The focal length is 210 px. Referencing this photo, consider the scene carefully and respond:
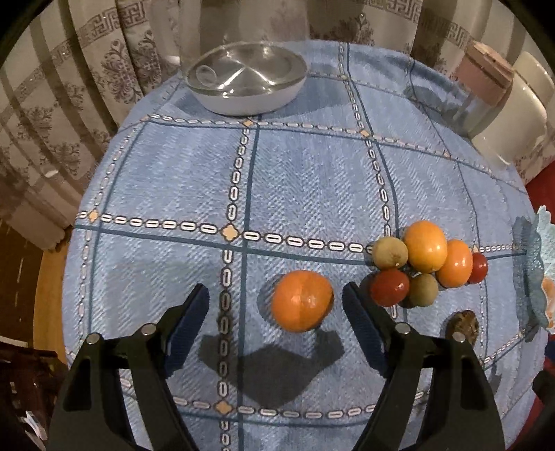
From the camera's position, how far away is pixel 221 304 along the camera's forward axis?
0.436 feet

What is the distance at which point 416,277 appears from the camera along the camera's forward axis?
0.132 meters

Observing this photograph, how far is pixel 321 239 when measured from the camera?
0.155 meters

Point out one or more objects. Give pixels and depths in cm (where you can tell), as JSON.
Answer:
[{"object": "bench", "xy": [312, 180], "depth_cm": 17.4}, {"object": "curtains", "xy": [69, 104]}]

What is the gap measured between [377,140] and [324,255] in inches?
5.71

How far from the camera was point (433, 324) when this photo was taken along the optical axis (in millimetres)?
132

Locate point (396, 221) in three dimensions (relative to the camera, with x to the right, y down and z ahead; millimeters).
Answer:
(103, -6, 162)

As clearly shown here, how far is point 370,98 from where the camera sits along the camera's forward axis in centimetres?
23.2

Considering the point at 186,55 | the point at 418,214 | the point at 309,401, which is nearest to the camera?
the point at 309,401

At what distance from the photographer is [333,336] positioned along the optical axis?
130mm

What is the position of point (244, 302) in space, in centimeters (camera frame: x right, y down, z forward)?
(-2.1, 4.9, 13.5)

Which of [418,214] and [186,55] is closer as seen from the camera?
[418,214]

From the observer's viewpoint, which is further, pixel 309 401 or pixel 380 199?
pixel 380 199

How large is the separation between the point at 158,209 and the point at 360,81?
317 millimetres

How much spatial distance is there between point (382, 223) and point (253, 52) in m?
0.251

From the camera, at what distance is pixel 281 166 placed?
7.04 inches

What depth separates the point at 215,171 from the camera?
171 millimetres

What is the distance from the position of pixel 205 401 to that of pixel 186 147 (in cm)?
21.4
